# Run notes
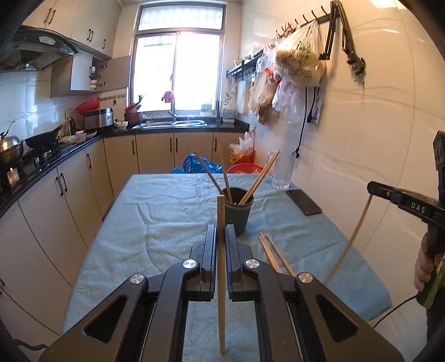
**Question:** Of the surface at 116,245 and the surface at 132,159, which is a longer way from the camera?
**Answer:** The surface at 132,159.

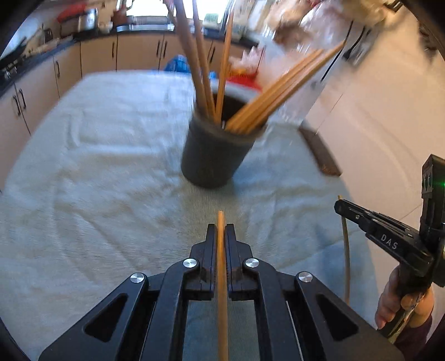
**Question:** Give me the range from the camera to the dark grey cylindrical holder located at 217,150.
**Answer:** 0.172 m.

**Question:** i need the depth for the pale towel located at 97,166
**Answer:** 0.186 m.

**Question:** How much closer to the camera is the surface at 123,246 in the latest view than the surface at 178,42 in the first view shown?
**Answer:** 1.369 m.

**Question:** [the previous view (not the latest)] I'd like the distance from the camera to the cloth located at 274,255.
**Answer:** 0.363 m.

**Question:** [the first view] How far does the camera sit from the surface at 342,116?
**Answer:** 0.521 m.

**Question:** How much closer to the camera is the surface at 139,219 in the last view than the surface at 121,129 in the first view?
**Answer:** 1.272 m.

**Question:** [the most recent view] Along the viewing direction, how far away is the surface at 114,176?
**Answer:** 0.187 m.

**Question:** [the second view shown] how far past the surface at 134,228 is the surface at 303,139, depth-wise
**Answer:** 0.232 m.

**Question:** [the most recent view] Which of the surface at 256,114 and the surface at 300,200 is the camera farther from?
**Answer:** The surface at 300,200.

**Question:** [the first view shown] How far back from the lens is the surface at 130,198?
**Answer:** 0.515 m.

